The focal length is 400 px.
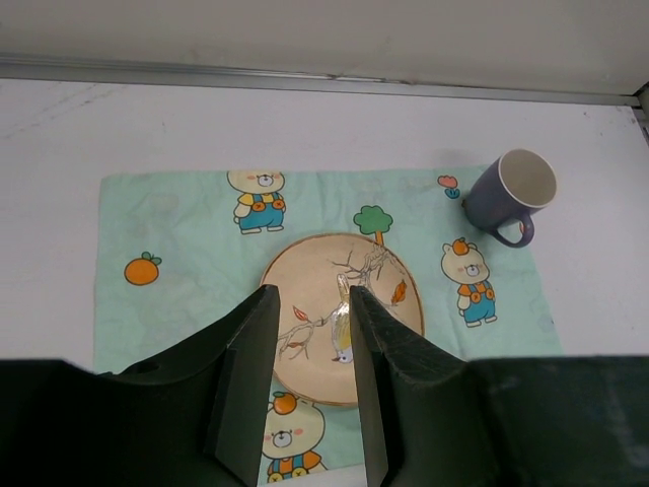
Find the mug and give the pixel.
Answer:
(512, 193)

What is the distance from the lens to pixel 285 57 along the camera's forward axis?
0.560m

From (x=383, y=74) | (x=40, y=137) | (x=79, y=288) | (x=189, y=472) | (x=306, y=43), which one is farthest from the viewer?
(x=383, y=74)

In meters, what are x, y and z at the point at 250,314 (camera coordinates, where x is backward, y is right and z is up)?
(-0.111, -0.021, -0.018)

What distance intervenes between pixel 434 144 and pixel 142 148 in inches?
15.91

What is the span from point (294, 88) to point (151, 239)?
296 millimetres

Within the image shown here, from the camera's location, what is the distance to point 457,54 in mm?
597

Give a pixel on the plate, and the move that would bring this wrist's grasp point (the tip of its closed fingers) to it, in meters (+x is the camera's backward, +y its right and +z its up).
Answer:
(314, 294), offset (-0.316, -0.009, -0.037)

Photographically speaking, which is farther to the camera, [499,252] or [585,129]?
[585,129]

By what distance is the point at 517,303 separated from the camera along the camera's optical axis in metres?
0.526

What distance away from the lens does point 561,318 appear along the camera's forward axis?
0.533m

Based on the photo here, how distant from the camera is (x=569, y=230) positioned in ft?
1.928

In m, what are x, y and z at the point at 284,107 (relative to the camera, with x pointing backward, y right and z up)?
(-0.559, -0.060, 0.200)

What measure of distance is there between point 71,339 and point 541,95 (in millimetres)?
778

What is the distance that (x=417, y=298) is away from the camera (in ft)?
1.564

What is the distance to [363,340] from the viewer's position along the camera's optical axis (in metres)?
0.100

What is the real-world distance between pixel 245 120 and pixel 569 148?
522mm

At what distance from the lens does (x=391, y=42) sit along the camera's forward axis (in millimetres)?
560

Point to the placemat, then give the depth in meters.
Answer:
(162, 233), 0.461 meters

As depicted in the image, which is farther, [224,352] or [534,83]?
[534,83]
